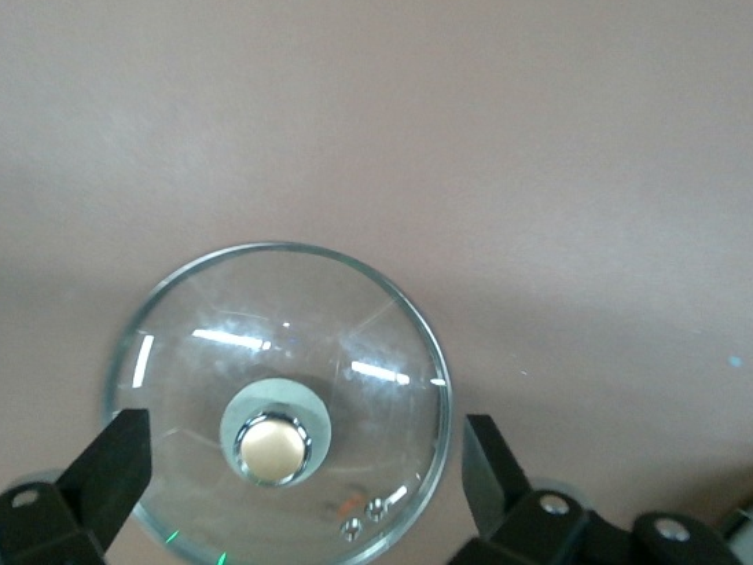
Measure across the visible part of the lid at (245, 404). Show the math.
Real size ≈ 23.9 cm
Opposite edges: (105, 404), (450, 404)
Apparent size = 450 - 105 = 345 px
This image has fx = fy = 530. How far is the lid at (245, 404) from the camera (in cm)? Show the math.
Distance from the camera = focal length × real size / apparent size = 530 × 23.9 / 345 = 36.7 cm
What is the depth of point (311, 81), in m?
0.37
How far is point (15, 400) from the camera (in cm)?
36.3
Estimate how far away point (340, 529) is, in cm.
37.3
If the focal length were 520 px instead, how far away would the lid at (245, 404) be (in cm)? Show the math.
Distance from the camera = focal length × real size / apparent size = 520 × 23.9 / 345 = 36.0 cm
